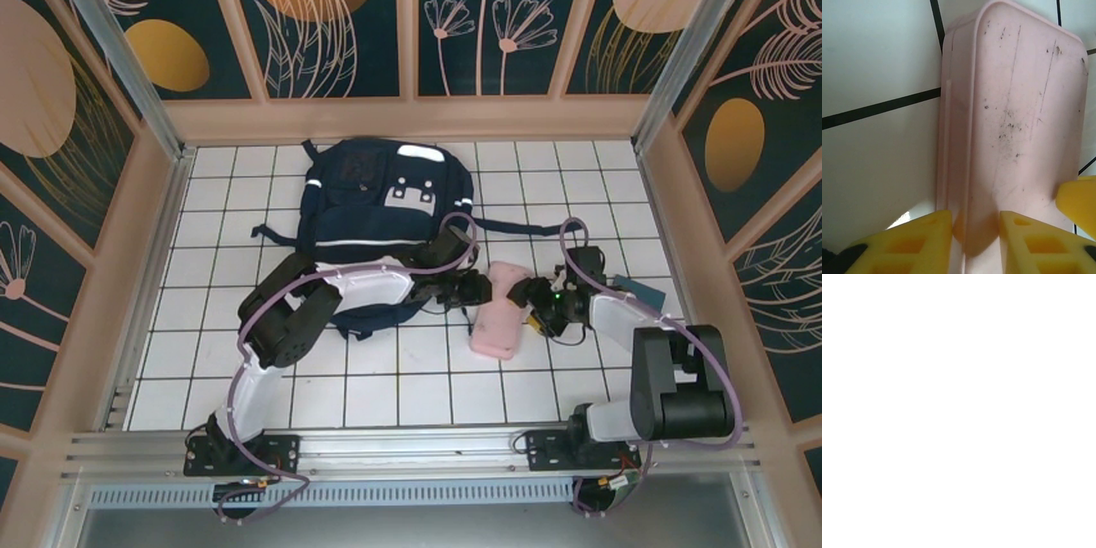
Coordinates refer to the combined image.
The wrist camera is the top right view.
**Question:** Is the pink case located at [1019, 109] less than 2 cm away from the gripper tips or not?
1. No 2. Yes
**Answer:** 1.

